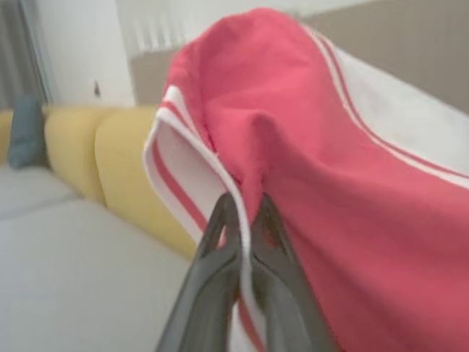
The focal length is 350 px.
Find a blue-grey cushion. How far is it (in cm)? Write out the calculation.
Location: (28, 140)
Endpoints: (26, 94), (26, 166)
Apparent size = 166 - 94 = 72 px
Real size: about 42.9 cm
Distance from the camera = focal length * real size / apparent size = 350 * 42.9 / 72 = 208.5 cm
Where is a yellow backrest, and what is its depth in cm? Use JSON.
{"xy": [134, 202], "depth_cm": 119.4}
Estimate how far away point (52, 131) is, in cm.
190.7
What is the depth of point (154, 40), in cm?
171.9
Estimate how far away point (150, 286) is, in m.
0.766
